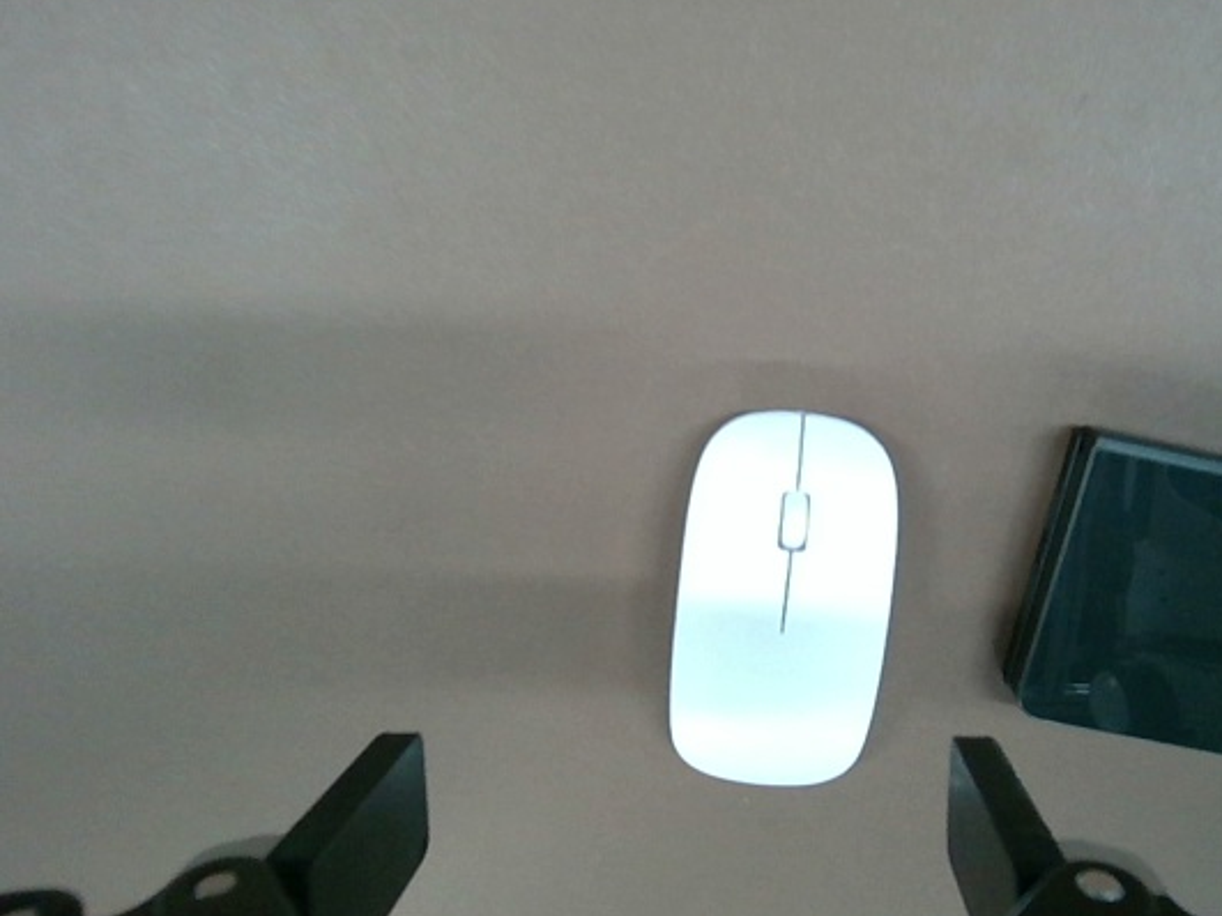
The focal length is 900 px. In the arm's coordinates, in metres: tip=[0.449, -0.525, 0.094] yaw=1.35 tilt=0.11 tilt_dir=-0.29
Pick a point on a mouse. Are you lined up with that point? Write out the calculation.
Mouse: at (785, 592)
Spot straight below the gripper: (707, 631)
Gap right in the image ≈ 0.021 m
Gap up in the image ≈ 0.011 m
Image right, in the arm's axes = (cos(yaw), sin(yaw)) = (cos(1.35), sin(1.35)) = (0.219, 0.976)
Image up, in the arm's axes = (-sin(yaw), cos(yaw)) = (-0.976, 0.219)
Move = gap right × image right + gap up × image up = 0.021 × (0.219, 0.976) + 0.011 × (-0.976, 0.219) = (-0.006, 0.023) m
New position = tip + move = (0.449, -0.525) + (-0.006, 0.023) = (0.443, -0.502) m
Length of the move = √((-0.006)² + 0.023²) = 0.024 m
Lined up (within 0.02 m)? 0.024 ≥ 0.02, so no
